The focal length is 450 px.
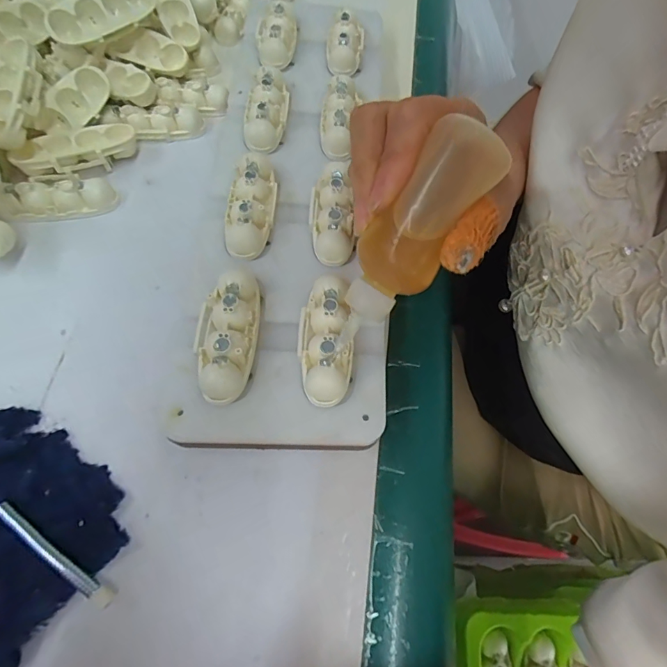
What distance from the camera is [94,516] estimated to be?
20.2 cm

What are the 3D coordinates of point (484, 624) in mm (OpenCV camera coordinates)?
(95, 179, 290)

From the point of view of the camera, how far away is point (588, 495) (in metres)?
0.35

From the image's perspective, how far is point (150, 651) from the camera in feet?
0.63

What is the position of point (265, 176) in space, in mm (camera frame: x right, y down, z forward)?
(-37, -89, 248)

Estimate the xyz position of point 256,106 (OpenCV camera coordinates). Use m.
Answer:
(-0.045, -0.135, 0.257)

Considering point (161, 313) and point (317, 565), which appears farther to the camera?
point (161, 313)

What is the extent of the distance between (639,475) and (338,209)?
20.5 cm

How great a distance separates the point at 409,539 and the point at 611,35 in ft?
0.93

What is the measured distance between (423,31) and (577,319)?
10.52 inches

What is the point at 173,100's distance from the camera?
284 millimetres

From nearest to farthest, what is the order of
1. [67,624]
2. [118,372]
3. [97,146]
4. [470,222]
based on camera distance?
1. [470,222]
2. [67,624]
3. [118,372]
4. [97,146]

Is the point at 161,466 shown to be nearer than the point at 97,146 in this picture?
Yes

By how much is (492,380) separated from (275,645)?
251 millimetres

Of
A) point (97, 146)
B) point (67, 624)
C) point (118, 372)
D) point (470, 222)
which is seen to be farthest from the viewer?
point (97, 146)

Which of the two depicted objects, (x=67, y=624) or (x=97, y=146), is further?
(x=97, y=146)

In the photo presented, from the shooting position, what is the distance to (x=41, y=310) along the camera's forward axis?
0.24 m

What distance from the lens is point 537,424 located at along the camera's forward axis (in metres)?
0.35

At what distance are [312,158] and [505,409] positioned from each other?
0.823 feet

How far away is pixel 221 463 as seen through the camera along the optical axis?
0.711ft

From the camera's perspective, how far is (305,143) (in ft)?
0.87

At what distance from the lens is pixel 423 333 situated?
239 millimetres

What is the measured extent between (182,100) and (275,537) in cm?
26.3
